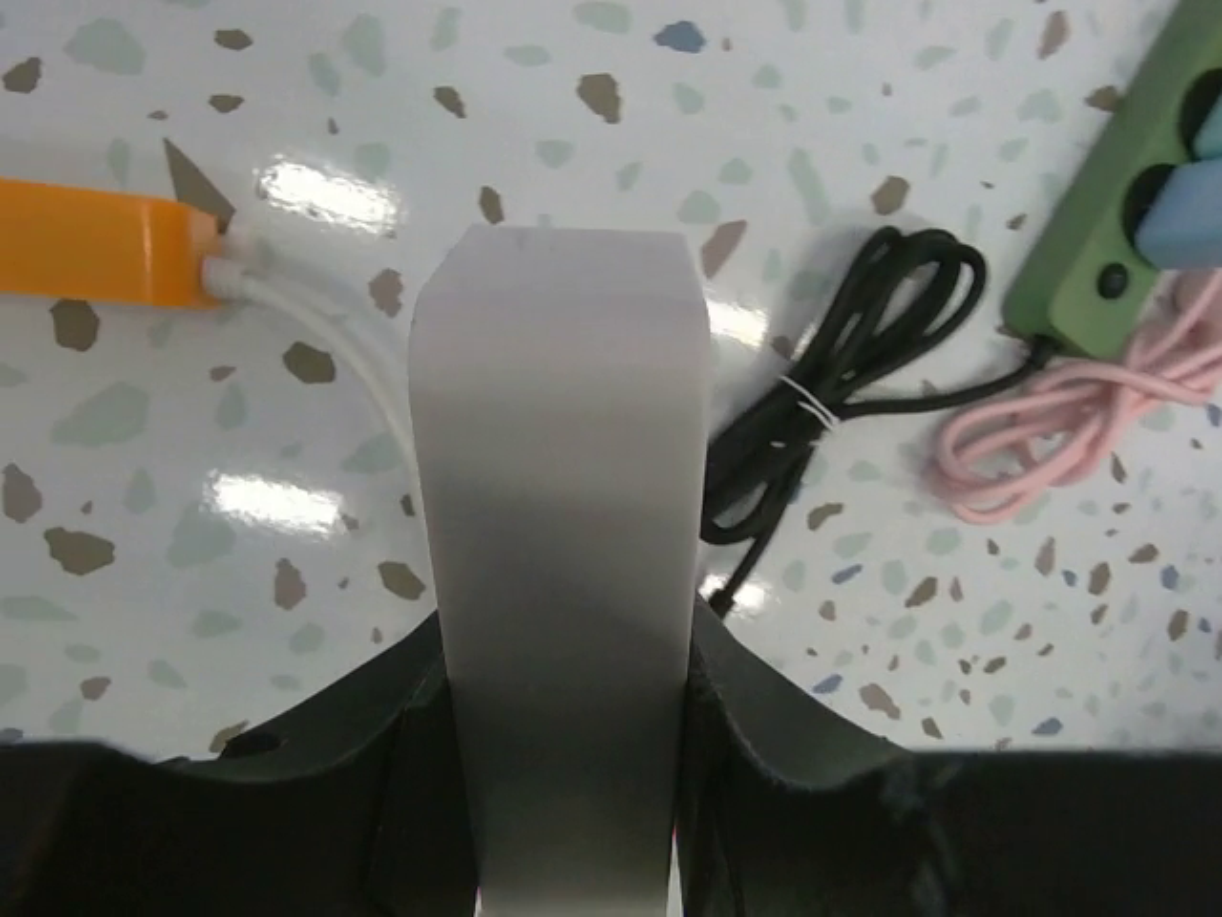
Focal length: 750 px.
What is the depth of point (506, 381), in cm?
7.7
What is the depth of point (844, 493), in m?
0.343
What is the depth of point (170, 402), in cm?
26.4
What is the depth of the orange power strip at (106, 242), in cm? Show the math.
Real span ≈ 3.0 cm
Endpoints: (101, 300), (112, 192)
Apparent span = sqrt((112 - 101)^2 + (300 - 192)^2) = 109 px
Depth = focal length * real span / apparent span = 750 * 3.0 / 109 = 20.6 cm
